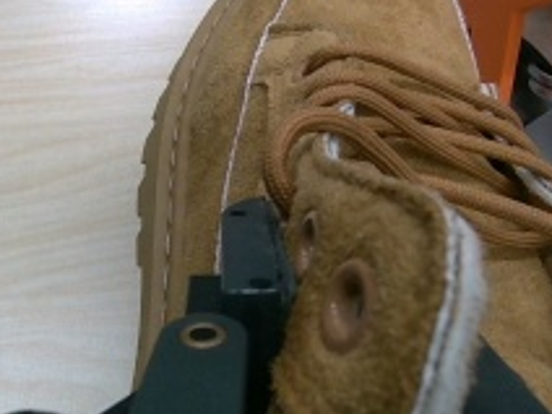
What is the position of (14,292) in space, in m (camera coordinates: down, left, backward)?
(0.039, 0.120, -0.252)

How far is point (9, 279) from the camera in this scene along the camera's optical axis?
25.4cm

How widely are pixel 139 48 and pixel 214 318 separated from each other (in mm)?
289

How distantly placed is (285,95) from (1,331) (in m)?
0.17

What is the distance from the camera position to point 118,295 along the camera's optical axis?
0.26 m

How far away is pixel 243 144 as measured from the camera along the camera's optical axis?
0.490 feet

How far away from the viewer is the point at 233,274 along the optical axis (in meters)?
0.09

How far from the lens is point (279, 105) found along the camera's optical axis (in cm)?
15.6

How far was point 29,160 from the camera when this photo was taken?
0.29 m

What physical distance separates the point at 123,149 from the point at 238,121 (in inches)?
6.31

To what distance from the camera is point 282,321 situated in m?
0.08

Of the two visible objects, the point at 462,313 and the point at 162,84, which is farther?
the point at 162,84

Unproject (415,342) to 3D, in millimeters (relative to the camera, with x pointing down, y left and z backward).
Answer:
(14, -15, -61)

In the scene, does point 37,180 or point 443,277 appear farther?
point 37,180

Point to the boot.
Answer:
[339, 87]

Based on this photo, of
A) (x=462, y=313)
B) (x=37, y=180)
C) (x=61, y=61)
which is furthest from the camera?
(x=61, y=61)

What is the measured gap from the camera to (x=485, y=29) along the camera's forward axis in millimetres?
289
